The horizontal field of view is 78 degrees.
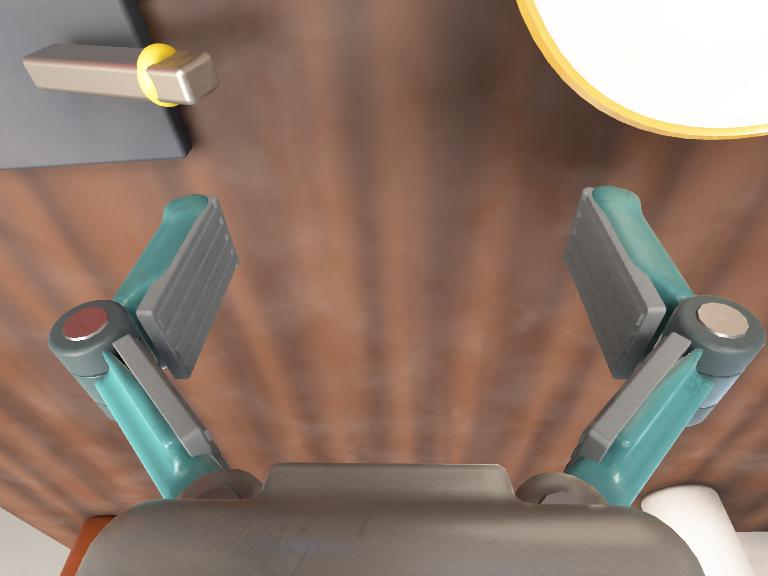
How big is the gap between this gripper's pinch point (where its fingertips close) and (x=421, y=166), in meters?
0.065

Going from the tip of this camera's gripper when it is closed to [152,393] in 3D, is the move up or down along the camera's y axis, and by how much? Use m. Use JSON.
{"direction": "down", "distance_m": 0.036}

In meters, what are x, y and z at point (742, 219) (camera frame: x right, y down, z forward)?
(0.155, -0.030, 0.207)

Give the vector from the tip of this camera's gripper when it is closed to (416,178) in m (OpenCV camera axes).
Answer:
(0.010, -0.027, 0.060)

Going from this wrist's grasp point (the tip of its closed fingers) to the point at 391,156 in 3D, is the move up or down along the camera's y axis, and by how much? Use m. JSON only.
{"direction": "up", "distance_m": 0.034}

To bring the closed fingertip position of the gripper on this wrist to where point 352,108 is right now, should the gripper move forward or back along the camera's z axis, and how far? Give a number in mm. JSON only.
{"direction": "forward", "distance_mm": 40}

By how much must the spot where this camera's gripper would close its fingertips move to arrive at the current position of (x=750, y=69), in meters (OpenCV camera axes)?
(0.099, -0.043, -0.002)

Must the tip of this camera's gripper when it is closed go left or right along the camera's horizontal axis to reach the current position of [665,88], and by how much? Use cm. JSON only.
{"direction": "right", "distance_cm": 7.4}

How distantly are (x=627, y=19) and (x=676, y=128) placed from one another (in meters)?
0.038

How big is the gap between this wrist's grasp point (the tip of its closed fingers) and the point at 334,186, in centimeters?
7.3

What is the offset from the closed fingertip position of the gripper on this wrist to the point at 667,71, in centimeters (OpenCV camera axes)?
(7.7, -4.4, 0.0)

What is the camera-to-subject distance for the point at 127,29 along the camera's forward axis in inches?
5.85

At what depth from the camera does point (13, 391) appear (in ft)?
1.036

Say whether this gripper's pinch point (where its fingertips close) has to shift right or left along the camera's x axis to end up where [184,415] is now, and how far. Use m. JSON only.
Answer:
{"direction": "left", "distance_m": 0.037}

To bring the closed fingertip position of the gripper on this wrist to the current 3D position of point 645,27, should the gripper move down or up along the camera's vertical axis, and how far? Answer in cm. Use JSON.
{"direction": "up", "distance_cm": 5.8}

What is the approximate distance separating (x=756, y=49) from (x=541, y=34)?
0.246 feet

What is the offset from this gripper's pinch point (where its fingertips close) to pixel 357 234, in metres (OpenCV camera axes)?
(-0.016, -0.007, 0.081)

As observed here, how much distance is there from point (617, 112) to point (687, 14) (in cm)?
4.7

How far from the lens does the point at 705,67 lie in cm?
13.6

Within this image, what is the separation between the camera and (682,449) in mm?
353
